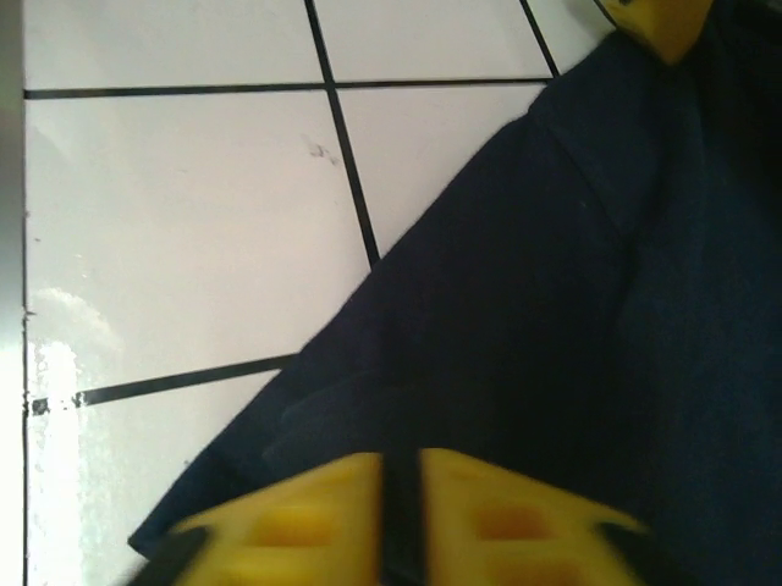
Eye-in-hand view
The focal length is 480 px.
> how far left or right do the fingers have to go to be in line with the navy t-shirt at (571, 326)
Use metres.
right: 0.057
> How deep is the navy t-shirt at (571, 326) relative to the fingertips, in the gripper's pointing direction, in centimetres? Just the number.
6.9
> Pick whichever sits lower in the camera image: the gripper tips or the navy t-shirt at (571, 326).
the gripper tips
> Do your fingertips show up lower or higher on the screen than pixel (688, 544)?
higher
